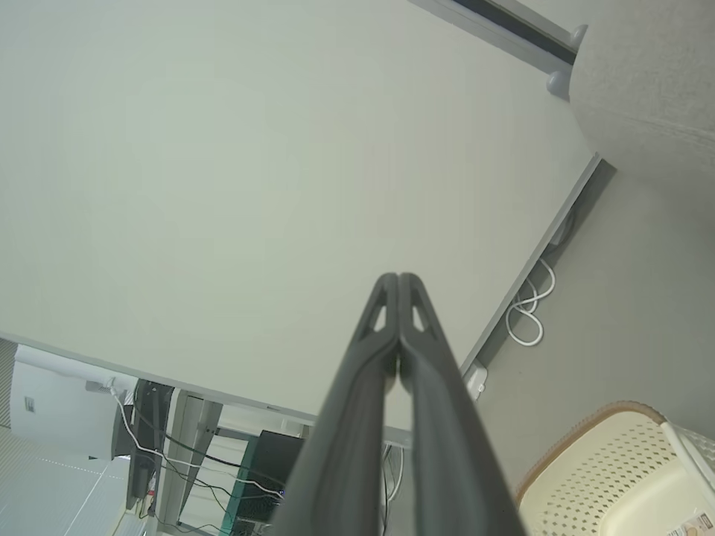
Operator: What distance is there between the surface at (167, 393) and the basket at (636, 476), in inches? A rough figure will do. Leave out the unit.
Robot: 46
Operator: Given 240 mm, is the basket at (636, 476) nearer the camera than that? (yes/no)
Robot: No.
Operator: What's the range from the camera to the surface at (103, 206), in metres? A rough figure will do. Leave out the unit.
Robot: 0.78
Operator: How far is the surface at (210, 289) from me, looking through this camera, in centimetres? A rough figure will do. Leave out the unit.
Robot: 86
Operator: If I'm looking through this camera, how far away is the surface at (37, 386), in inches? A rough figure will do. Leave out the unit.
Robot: 46
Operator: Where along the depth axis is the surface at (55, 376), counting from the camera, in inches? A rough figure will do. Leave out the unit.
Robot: 45
